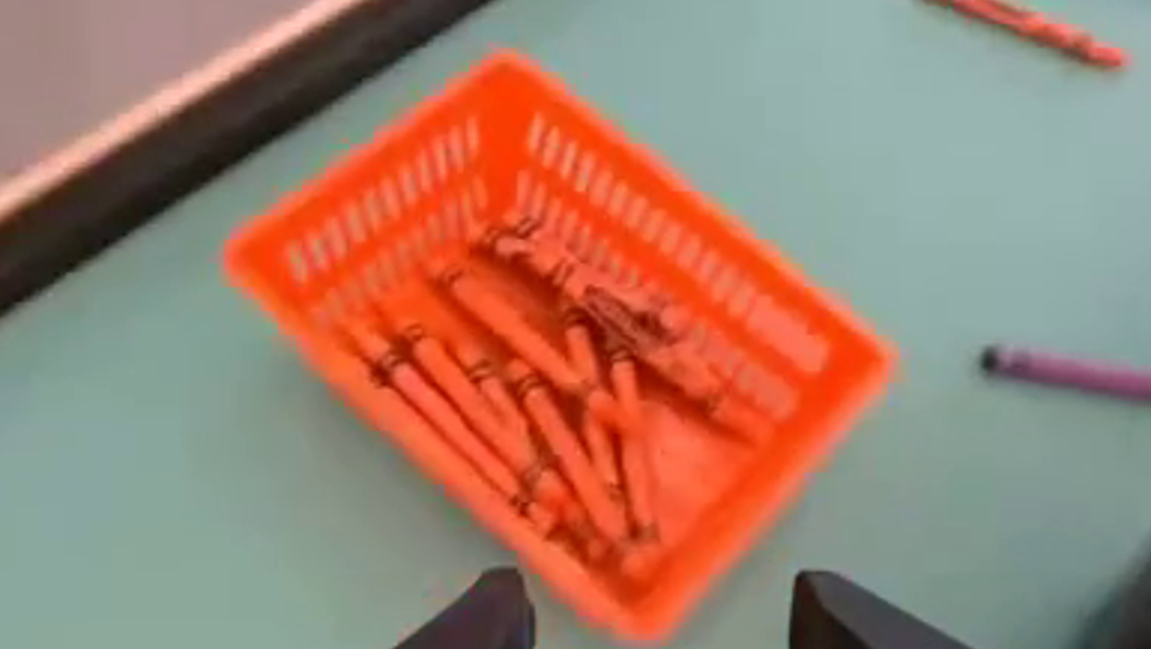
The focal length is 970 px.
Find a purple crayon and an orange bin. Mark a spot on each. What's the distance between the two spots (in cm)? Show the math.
Purple crayon: pixel (1134, 384), depth ~ 33.9 cm
Orange bin: pixel (500, 148), depth ~ 31.5 cm
Gap across the image ~ 23.4 cm
Depth gap = 33.9 - 31.5 = 2.4 cm
Total distance = sqrt(gap across the image**2 + depth gap**2) = sqrt(23.4**2 + 2.4**2) = 23.5 cm
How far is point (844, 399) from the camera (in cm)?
26.4
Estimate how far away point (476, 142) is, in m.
0.31
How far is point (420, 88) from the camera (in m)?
0.37
